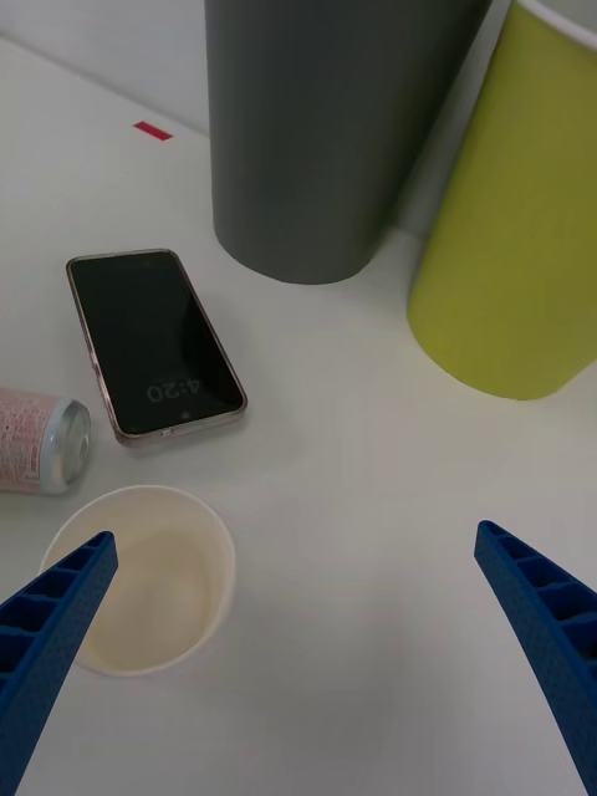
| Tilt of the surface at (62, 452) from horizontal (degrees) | 85 |
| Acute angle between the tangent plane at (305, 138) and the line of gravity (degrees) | 9 |
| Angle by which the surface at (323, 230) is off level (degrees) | 86 |
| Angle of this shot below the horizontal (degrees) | 51 |
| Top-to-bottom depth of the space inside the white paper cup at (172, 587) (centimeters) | 8 |
